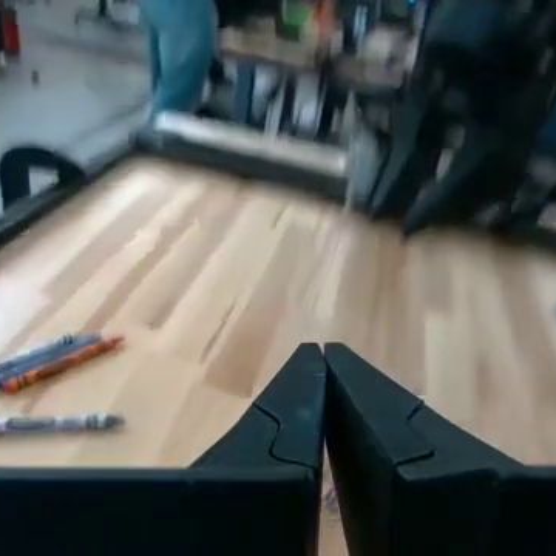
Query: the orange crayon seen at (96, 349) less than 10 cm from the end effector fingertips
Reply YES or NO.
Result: NO
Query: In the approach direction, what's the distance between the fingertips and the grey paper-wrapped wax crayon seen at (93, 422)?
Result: I'd say 18.2 cm.
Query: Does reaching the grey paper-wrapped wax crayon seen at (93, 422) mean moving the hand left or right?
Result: The answer is left.
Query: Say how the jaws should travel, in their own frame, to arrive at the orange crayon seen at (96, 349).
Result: Move the gripper 15.2 cm left, 12.4 cm down and 24.6 cm forward.
